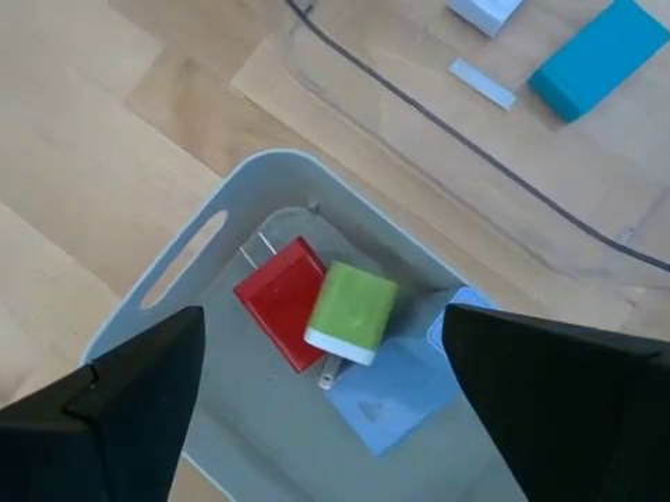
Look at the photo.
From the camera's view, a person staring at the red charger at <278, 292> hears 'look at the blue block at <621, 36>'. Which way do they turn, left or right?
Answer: right
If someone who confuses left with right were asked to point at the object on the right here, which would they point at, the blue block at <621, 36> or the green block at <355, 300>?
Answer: the green block
